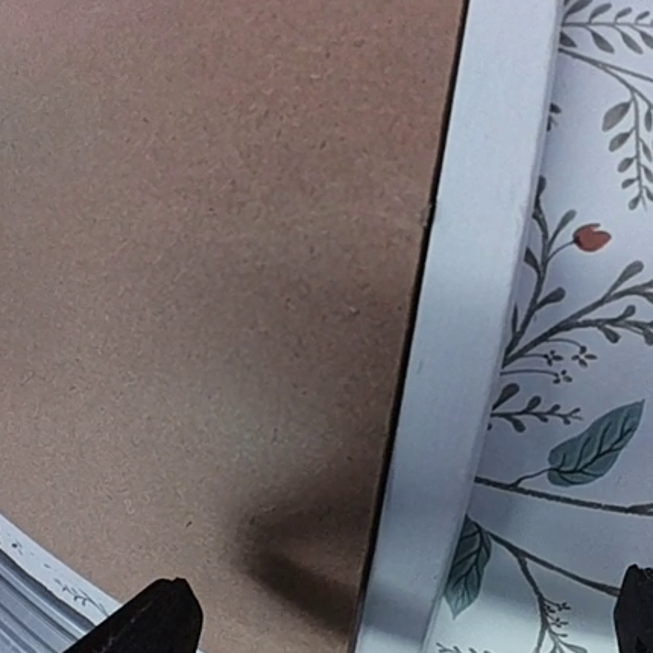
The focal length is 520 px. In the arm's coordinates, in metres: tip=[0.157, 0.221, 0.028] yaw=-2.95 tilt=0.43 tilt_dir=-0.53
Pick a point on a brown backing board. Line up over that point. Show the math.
Brown backing board: pixel (170, 182)
Going straight down, the gripper lands at: (409, 604)
Gap right in the picture ≈ -0.050 m
Gap up in the picture ≈ 0.086 m
Picture right, in the arm's axes = (cos(yaw), sin(yaw)) = (cos(-2.95), sin(-2.95)) = (-0.982, -0.190)
Picture up, in the arm's axes = (-sin(yaw), cos(yaw)) = (0.190, -0.982)
Move = gap right × picture right + gap up × picture up = -0.050 × (-0.982, -0.190) + 0.086 × (0.190, -0.982) = (0.065, -0.075) m
New position = tip + move = (0.157, 0.221) + (0.065, -0.075) = (0.222, 0.146) m
Length of the move = √(0.065² + (-0.075)²) = 0.099 m
Lined up before the move (within 0.02 m)? 0.099 ≥ 0.02, so no
